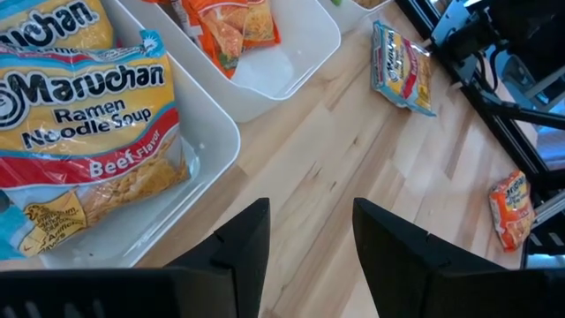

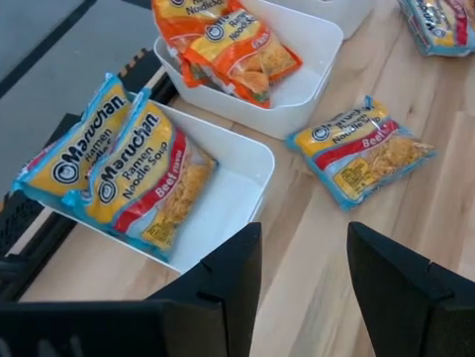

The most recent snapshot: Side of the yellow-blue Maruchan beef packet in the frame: left.
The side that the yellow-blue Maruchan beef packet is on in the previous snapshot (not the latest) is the right.
